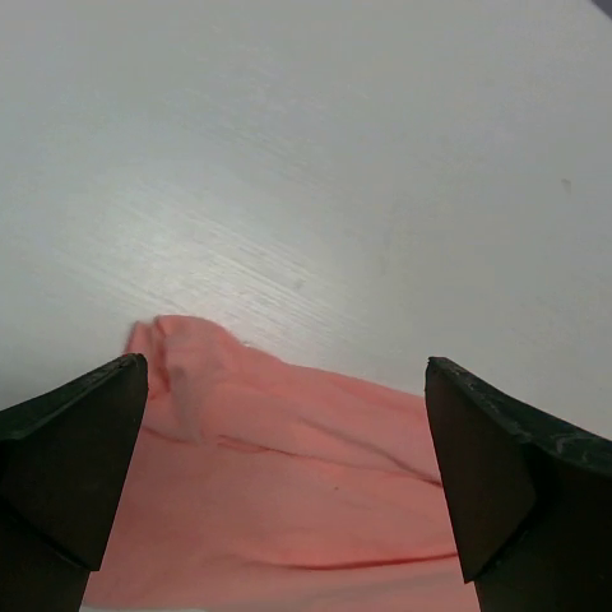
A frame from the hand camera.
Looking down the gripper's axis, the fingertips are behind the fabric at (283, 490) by 3.4 centimetres.
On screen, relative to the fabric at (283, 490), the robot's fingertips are higher.
